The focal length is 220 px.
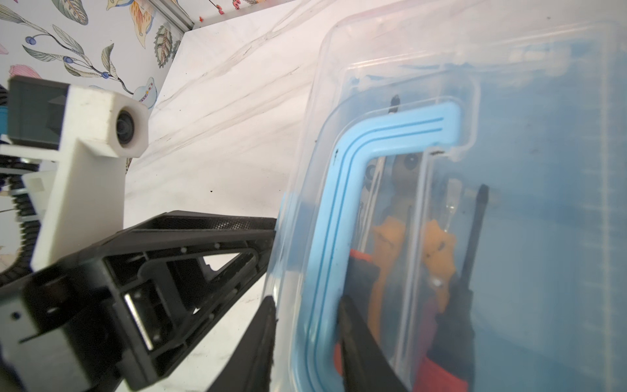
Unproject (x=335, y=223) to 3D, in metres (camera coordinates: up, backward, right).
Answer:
(-0.016, -0.100, 0.014)

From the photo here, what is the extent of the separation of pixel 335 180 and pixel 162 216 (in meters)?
0.116

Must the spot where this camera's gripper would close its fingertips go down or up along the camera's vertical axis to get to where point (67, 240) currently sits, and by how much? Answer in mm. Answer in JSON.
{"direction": "up", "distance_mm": 25}

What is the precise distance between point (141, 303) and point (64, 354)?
0.026 m

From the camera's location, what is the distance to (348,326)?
0.074 metres

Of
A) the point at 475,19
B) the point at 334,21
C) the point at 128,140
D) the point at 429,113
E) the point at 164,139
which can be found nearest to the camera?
the point at 429,113

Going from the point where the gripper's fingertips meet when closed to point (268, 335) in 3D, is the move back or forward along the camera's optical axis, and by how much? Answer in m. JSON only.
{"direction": "back", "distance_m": 0.020}

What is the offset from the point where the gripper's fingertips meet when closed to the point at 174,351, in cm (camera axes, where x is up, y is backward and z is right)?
(-2.5, -1.2, -6.2)

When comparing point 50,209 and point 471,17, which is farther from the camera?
point 471,17

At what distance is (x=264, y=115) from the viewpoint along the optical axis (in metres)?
0.328

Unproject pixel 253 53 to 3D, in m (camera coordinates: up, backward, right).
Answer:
(0.214, -0.381, -0.089)

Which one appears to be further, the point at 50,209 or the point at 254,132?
the point at 254,132

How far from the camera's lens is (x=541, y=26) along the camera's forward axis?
188 millimetres

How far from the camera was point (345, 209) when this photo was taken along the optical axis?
10.0 cm

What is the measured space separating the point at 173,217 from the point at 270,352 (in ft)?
0.342

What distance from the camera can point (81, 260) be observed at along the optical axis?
9.3cm

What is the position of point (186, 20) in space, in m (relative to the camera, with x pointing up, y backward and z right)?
(0.398, -0.564, -0.304)

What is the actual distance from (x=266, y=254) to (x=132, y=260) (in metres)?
0.063

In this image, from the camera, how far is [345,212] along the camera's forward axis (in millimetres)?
100

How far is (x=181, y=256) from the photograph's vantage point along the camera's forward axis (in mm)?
109

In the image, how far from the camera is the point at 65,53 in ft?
1.417

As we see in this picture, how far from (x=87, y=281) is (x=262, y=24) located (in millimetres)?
429

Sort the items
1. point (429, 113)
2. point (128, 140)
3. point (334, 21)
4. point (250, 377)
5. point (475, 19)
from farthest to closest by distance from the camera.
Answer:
point (334, 21), point (475, 19), point (128, 140), point (429, 113), point (250, 377)

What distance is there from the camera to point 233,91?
0.382m

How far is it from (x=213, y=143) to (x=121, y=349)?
312 mm

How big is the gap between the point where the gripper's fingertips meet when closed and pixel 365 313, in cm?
8.8

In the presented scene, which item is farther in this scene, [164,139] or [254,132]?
[164,139]
